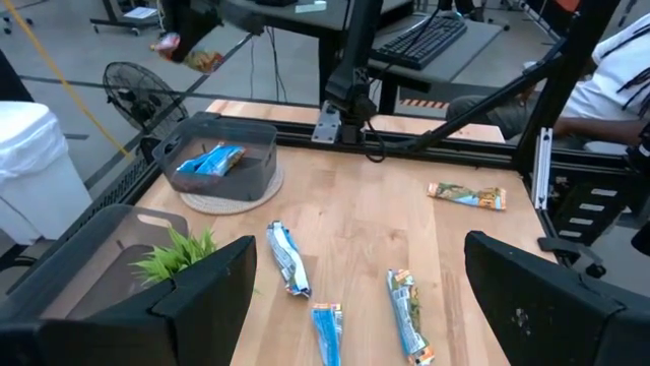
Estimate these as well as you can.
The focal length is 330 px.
Looking at pixel <196, 20> and pixel <111, 106>, what sits nearer the lens is pixel <196, 20>.
From the viewpoint of this photo, pixel <205, 210> is 58 cm away.
Pixel <107, 81> is at a depth of 180 cm.
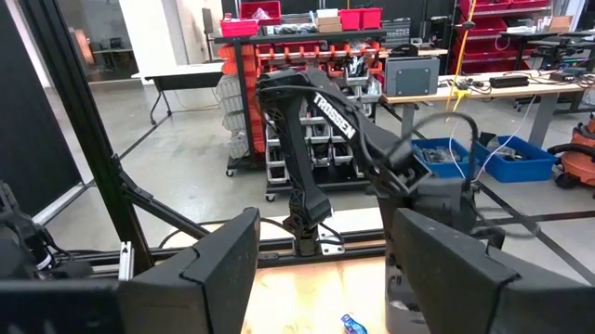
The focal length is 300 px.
Looking at pixel <569, 20> and pixel <502, 137>, what sits nearer the lens is pixel <502, 137>.
From the viewpoint of this photo, pixel <578, 210> is 208 cm away.
Pixel <359, 189> is at a depth of 228 cm.
